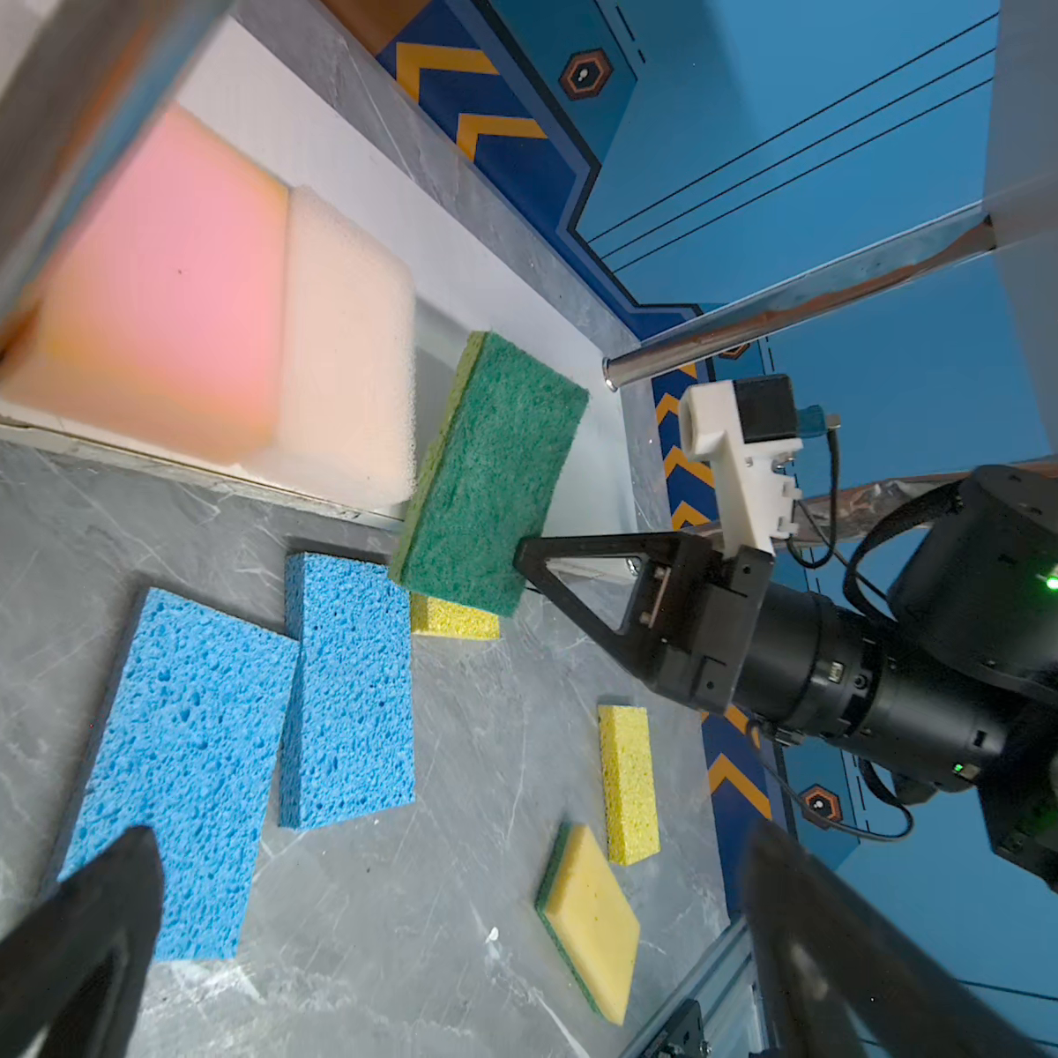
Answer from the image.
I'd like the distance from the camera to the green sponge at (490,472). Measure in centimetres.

Approximately 28.1 centimetres.

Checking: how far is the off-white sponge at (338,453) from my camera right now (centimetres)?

Approximately 22.6 centimetres.

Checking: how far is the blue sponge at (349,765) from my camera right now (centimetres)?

Approximately 29.5 centimetres.

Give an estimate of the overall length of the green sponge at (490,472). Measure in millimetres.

Approximately 114 millimetres.

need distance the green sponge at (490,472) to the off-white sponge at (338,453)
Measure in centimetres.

Approximately 8.3 centimetres.

